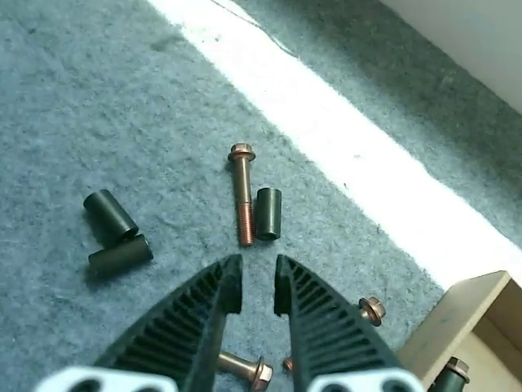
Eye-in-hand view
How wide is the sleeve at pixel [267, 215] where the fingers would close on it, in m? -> For the sleeve at pixel [267, 215], the width is 0.019 m.
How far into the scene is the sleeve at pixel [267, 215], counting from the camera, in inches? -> In this image, the depth of the sleeve at pixel [267, 215] is roughly 10.0 in.
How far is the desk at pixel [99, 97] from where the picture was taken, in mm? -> From the lens, the desk at pixel [99, 97] is about 276 mm away.
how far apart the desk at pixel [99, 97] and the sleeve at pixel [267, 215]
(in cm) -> A string stretched from the desk at pixel [99, 97] to the sleeve at pixel [267, 215] would measure 15.5 cm.
